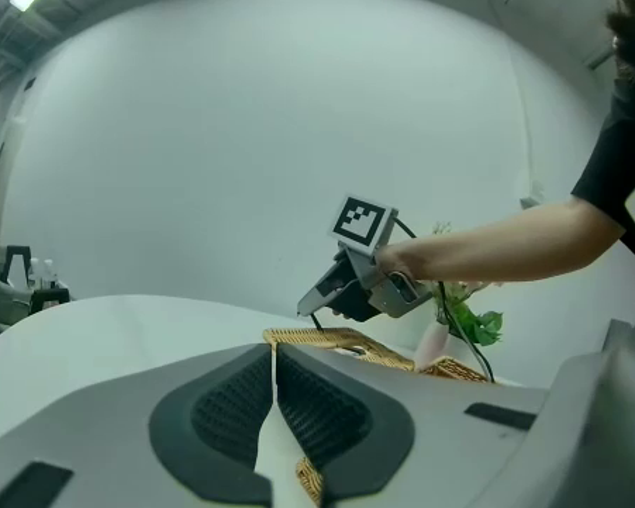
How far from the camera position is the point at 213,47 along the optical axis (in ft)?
1.891

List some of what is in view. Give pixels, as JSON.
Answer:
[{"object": "box", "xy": [348, 344]}]

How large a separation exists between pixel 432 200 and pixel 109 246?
115.7 centimetres

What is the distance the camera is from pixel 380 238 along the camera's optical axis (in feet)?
0.826

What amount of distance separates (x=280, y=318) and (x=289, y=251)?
189 mm

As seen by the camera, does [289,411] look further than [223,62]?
No

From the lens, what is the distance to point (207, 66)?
1.899ft

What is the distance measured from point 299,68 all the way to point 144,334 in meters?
0.875

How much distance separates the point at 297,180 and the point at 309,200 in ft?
0.223

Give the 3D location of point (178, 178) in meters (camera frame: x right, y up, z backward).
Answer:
(-0.459, 0.257, -0.587)

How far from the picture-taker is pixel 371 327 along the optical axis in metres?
0.615

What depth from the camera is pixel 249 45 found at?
580 mm

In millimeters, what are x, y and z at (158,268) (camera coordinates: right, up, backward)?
(-530, -55, -593)

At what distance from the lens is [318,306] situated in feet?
0.973

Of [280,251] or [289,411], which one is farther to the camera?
[280,251]

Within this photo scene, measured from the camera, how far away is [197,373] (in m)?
0.066

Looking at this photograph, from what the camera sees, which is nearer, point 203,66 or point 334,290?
point 334,290

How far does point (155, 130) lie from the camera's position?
0.580 metres
